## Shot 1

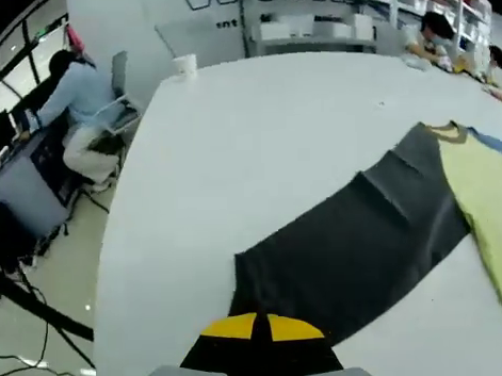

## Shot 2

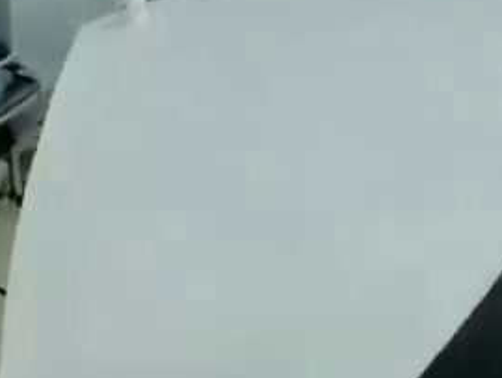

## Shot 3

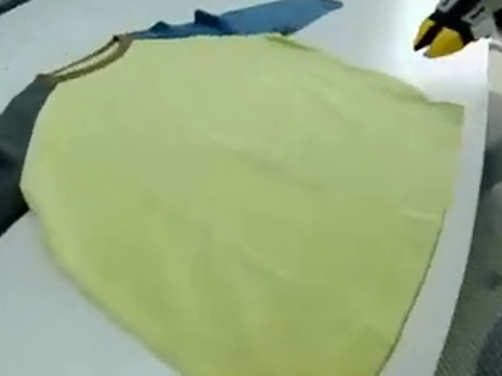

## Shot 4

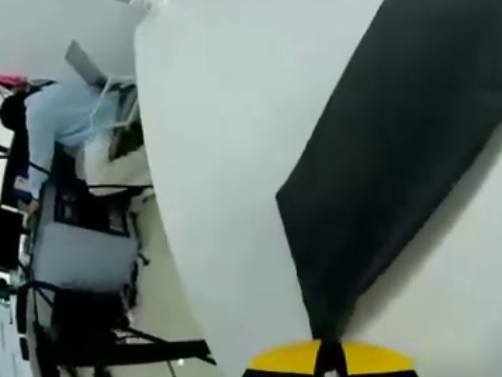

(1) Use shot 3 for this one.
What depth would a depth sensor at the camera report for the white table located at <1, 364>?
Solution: 0.133 meters
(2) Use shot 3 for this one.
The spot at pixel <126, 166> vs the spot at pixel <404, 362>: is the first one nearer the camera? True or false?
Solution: False
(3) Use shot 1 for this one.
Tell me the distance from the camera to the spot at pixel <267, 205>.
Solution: 0.222 meters
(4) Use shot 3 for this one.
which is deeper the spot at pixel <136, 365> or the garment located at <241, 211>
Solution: The garment located at <241, 211>
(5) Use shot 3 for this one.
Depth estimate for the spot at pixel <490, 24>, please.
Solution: 0.288 meters
